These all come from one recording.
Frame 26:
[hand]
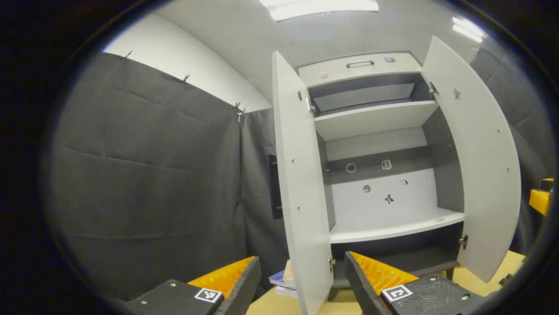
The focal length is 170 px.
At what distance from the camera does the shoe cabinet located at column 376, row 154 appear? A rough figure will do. 71 centimeters.
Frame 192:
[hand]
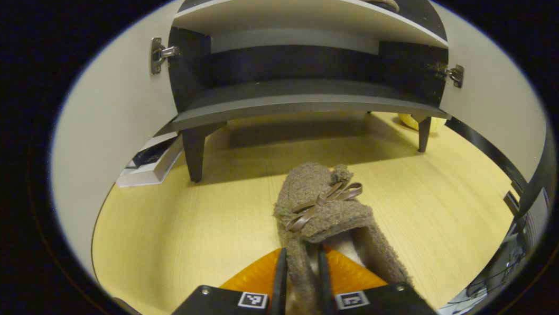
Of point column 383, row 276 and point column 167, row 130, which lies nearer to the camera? Point column 383, row 276.
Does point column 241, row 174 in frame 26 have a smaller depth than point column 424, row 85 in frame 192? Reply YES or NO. NO.
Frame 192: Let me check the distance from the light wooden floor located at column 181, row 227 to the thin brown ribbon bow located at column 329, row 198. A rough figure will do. 19 centimeters.
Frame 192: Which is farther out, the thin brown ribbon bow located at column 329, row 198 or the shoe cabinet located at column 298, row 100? The shoe cabinet.
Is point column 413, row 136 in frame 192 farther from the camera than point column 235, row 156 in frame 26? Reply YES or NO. NO.
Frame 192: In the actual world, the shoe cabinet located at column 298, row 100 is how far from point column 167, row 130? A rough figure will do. 16 centimeters.
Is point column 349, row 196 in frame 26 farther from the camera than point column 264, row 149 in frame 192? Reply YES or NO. YES.
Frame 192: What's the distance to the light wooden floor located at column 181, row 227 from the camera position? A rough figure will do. 17 centimeters.
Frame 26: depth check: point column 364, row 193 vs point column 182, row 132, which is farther Point column 182, row 132.
